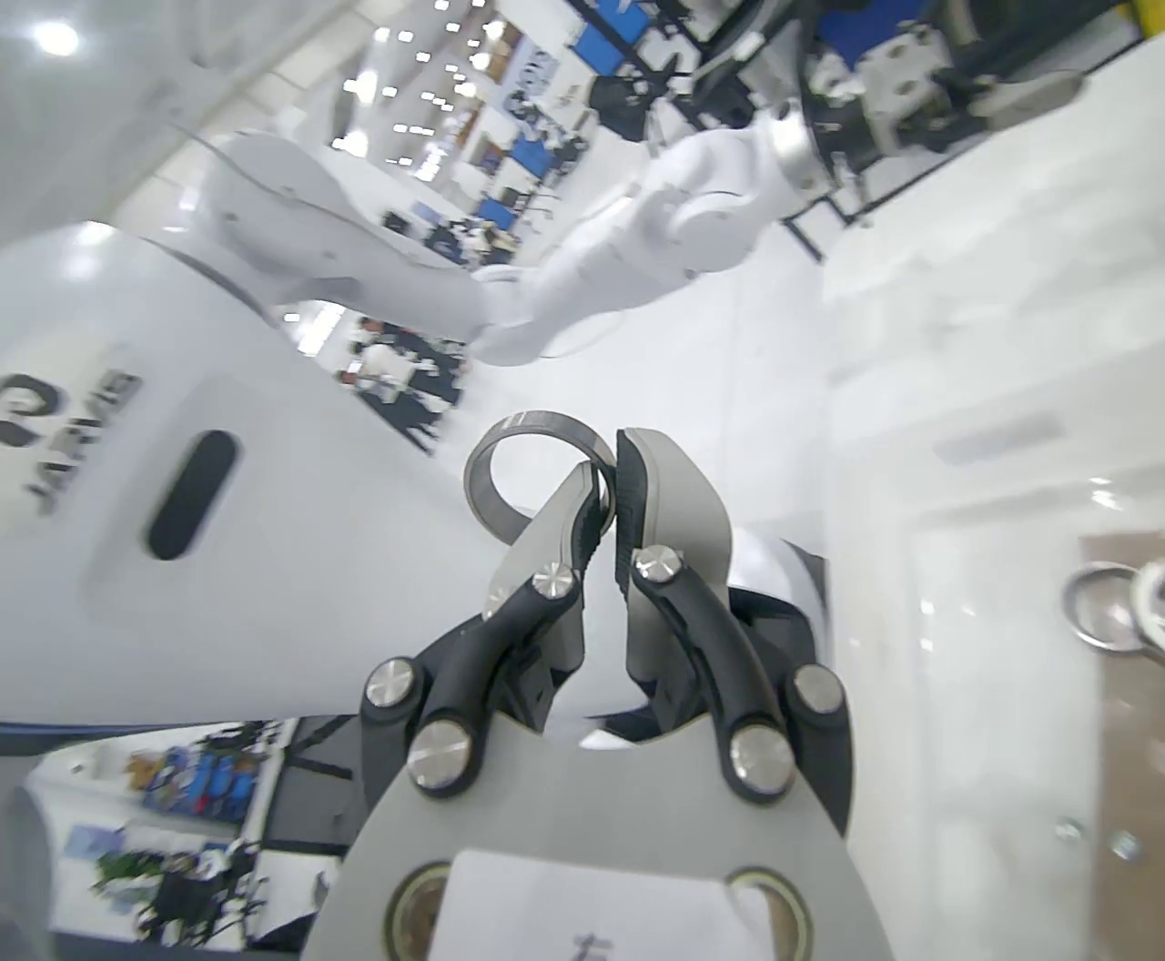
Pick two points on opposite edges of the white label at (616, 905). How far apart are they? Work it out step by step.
Real span ≈ 3.6 cm
Opposite edges: (441, 905), (765, 905)
Apparent span = 765 - 441 = 324 px
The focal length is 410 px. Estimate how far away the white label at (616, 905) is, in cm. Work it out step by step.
Depth = focal length · real span / apparent span = 410 · 3.6 / 324 = 4.6 cm
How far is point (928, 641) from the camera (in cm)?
26.1
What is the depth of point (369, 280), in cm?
38.9
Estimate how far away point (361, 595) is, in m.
0.29
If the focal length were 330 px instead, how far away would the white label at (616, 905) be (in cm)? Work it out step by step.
Depth = focal length · real span / apparent span = 330 · 3.6 / 324 = 3.7 cm
